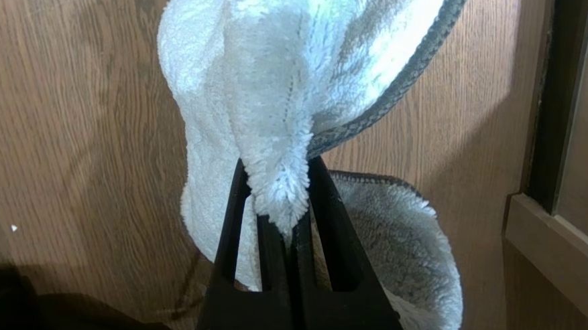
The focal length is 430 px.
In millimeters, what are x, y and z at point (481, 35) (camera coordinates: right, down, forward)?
(194, -137, 478)

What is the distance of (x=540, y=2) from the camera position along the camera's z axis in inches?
18.73

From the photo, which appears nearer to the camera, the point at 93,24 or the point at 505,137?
the point at 93,24

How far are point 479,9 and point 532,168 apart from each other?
0.202 meters

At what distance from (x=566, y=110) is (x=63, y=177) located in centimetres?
55.4

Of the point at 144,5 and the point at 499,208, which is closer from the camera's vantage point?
the point at 144,5

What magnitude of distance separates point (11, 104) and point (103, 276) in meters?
0.234

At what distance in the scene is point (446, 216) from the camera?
55.6 centimetres

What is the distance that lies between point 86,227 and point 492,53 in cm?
49.8

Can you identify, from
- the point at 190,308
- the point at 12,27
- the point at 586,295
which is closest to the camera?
the point at 12,27

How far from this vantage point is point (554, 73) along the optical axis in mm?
497

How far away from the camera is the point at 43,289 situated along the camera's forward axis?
51.6cm

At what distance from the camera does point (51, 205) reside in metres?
0.473

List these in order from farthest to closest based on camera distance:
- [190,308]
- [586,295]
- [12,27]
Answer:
[190,308] → [586,295] → [12,27]

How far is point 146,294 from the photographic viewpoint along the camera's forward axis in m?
0.535

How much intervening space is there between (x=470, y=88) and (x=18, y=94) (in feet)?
1.593

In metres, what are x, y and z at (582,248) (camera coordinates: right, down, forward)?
(0.294, 0.086, 0.474)

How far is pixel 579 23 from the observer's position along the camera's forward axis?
0.464m

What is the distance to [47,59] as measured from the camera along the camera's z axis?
411mm

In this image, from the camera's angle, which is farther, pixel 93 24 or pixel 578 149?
pixel 578 149

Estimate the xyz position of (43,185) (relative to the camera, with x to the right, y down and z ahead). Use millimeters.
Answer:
(-287, 23, 463)

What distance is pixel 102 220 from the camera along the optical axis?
489mm

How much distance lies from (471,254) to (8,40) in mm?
590
